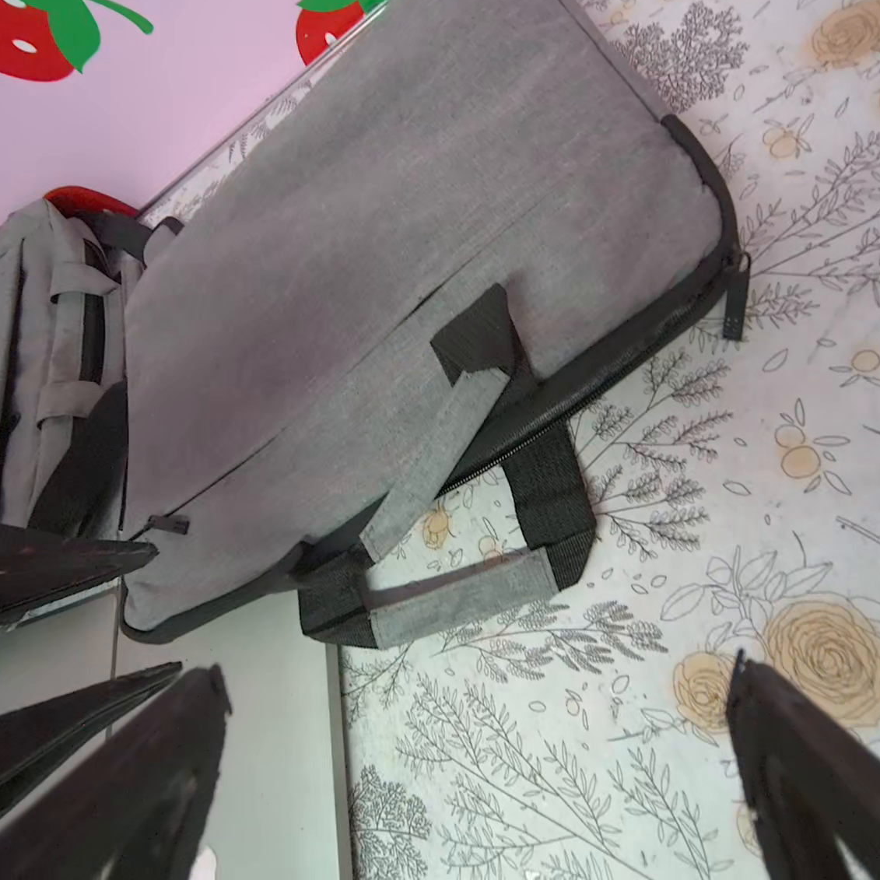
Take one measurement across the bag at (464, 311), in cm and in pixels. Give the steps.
Actual size: about 37.4 cm
Opposite edges: (161, 641), (660, 99)
Size in pixels = sqrt((660 - 161)^2 + (641 - 99)^2) = 737 px
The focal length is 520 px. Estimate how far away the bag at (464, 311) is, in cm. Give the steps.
Depth = focal length * actual size / size in pixels = 520 * 37.4 / 737 = 26.4 cm
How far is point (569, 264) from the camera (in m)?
0.23
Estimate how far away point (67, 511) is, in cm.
41.2
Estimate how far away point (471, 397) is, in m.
0.23
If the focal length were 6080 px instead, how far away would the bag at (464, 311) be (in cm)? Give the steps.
Depth = focal length * actual size / size in pixels = 6080 * 37.4 / 737 = 308.5 cm
